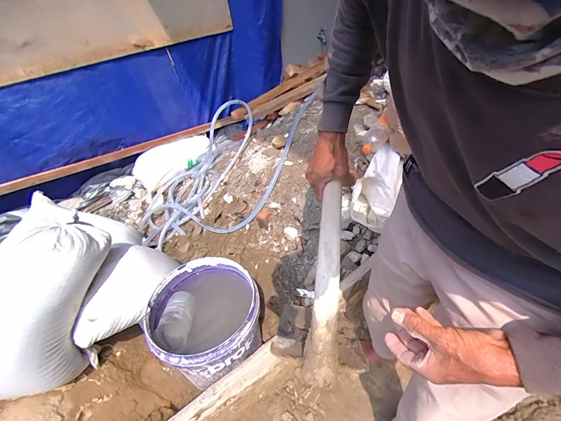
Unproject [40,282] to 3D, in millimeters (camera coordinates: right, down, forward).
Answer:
(-576, 172, 645)

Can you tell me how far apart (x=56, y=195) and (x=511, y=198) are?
1878 mm

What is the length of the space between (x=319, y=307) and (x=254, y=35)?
188.6 cm

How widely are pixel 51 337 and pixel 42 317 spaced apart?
0.252ft

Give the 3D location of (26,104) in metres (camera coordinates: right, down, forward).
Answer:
(-1.143, -0.475, 1.210)

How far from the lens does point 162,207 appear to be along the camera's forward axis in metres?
1.506

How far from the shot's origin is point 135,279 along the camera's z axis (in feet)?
2.909

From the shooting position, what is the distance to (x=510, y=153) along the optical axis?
17.3cm

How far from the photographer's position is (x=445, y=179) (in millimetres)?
281

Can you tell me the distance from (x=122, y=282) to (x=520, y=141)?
98.5 centimetres

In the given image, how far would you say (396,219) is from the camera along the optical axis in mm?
509

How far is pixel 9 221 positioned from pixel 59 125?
0.587 metres

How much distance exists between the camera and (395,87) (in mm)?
288

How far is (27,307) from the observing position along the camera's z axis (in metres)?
0.627

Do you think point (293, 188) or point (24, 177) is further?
point (24, 177)

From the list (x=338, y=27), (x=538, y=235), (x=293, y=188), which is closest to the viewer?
(x=538, y=235)

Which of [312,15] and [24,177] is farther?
[312,15]

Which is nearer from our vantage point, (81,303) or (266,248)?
(81,303)

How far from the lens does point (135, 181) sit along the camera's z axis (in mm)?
1756

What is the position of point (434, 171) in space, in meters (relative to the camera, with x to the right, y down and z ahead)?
(0.171, -0.043, 0.299)

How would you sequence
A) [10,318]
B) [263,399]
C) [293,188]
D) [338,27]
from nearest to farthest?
[338,27] → [10,318] → [263,399] → [293,188]

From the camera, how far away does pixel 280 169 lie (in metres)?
1.173

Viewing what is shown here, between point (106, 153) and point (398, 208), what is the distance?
66.63 inches
